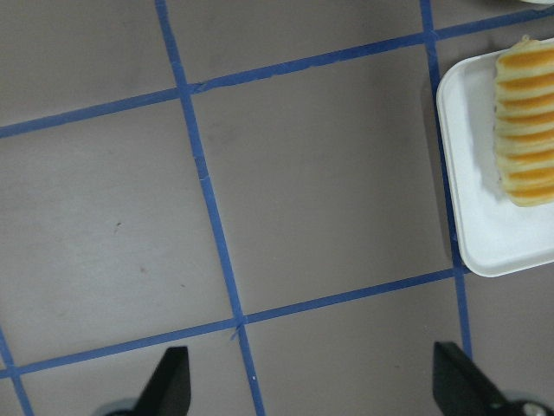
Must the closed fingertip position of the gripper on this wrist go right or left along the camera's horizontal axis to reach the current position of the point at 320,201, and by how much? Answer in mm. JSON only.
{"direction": "right", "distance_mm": 28}

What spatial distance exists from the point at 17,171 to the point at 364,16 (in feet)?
1.19

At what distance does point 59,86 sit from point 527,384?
59.7cm

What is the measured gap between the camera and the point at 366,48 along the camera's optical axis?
38.0 cm

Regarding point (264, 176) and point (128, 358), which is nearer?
point (264, 176)

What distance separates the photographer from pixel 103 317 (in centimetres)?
41.8

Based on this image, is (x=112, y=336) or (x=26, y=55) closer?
(x=26, y=55)

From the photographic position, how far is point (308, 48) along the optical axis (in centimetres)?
37.8

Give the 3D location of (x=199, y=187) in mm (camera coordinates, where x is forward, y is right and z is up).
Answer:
(397, -82, 18)

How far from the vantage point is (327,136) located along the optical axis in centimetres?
39.5

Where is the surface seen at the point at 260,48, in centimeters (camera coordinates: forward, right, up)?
(37.5, -2.0, 14.7)

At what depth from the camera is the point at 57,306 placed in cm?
41.3

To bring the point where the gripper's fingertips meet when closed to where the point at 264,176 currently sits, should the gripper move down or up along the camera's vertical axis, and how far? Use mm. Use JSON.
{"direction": "up", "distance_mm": 89}

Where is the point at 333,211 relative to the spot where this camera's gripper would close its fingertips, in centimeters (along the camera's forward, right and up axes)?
(25.0, 4.2, 5.3)

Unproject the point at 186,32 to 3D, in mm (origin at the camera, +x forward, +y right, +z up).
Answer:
(369, -88, 159)

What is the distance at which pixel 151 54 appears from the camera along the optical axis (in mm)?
371

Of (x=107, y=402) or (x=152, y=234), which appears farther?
(x=107, y=402)

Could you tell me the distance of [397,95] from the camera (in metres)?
0.39

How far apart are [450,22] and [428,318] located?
30.5 cm

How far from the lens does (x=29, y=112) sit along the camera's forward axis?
0.37 m

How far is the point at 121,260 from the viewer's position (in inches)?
16.03

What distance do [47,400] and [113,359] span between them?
0.294ft

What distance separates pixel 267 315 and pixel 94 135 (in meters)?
0.25

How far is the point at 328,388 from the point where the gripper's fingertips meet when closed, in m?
0.33

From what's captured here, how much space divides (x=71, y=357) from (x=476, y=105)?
0.49 metres
